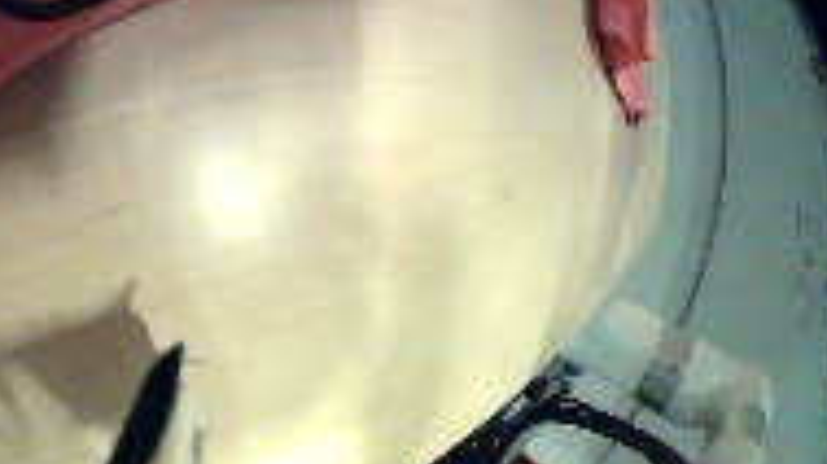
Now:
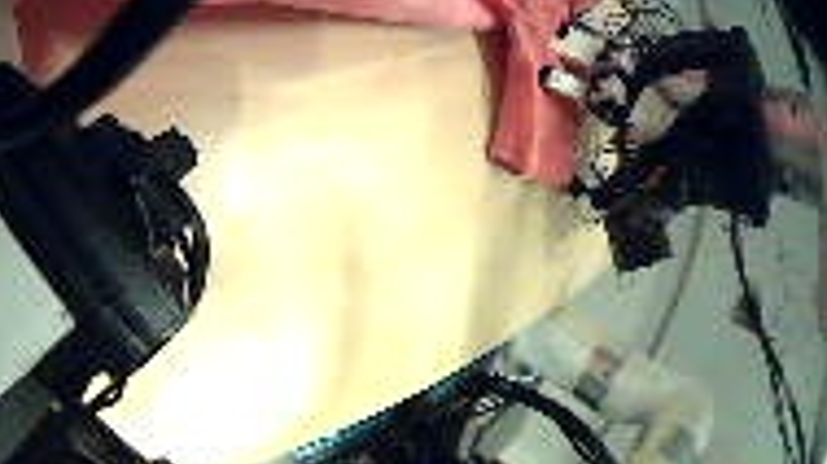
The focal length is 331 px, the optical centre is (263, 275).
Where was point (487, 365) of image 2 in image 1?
[541, 376]
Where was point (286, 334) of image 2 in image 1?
[288, 396]
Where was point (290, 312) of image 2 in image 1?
[294, 356]
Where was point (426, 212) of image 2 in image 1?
[516, 151]
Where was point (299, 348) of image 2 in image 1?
[315, 413]
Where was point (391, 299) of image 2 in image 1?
[466, 307]
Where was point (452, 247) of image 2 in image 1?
[543, 213]
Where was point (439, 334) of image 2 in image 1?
[516, 348]
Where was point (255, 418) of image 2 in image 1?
out of view
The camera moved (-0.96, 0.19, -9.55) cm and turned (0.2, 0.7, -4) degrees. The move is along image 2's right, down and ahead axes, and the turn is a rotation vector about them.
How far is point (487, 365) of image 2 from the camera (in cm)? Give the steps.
Same point in image 1: (541, 376)
Lens distortion: too large to triangulate
Depth ≈ 40.5 cm
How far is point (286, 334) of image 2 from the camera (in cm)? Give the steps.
Same point in image 1: (288, 396)
Lens distortion: small
Corrected for the turn = (288, 396) rotated by (-0.2, -0.7, 4) degrees = (275, 399)
Shift in y = 399 − 334 = 65 px
Pixels from centre = 399 − 275 = 124 px
Depth = (focal length × move down − pixels from centre × move ahead) / shift = (331 × 0.19 − 124 × (-9.55)) / 65 = (62.89 − (-1184.2)) / 65 = 1247.09 / 65 = 19.2 cm
